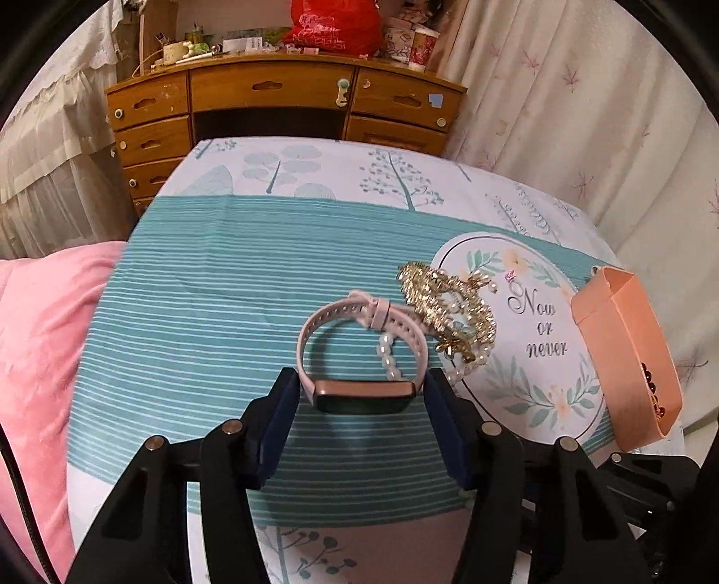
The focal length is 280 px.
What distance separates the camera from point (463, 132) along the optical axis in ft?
2.292

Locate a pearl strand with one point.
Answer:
(386, 341)

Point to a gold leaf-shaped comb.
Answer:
(444, 301)

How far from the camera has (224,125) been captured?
0.649m

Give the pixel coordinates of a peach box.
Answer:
(629, 351)

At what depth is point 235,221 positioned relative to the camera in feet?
0.624

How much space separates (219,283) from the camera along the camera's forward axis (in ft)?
0.518

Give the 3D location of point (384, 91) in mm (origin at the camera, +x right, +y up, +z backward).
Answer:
(79, 623, -630)

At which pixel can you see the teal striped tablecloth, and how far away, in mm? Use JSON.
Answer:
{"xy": [202, 314], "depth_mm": 144}

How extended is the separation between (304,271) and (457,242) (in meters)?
0.133

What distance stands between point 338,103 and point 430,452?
33.63 inches

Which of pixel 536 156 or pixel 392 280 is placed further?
pixel 536 156

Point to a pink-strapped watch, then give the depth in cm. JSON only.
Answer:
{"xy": [364, 390], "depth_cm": 10.8}

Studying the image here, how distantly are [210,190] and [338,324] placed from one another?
0.174 metres

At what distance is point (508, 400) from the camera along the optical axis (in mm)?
148

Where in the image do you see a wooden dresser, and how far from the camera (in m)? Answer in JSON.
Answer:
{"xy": [279, 103], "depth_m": 0.627}

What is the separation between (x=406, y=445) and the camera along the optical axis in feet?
0.411

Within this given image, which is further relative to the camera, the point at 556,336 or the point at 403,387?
the point at 556,336

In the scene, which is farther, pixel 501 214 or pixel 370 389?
pixel 501 214

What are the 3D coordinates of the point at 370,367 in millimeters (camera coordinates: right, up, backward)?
(7, -34, -147)

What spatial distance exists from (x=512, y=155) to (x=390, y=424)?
0.672 meters

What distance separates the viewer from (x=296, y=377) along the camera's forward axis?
0.378ft

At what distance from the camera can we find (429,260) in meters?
0.203
